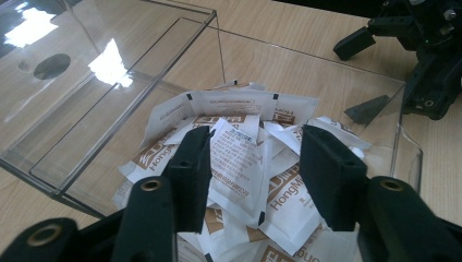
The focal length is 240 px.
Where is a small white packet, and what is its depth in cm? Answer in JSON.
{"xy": [288, 228], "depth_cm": 13.3}
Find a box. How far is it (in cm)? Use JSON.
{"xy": [77, 107], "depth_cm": 27.9}
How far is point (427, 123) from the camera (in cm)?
24.1
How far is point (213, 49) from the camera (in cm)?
19.0
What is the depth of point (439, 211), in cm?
19.6
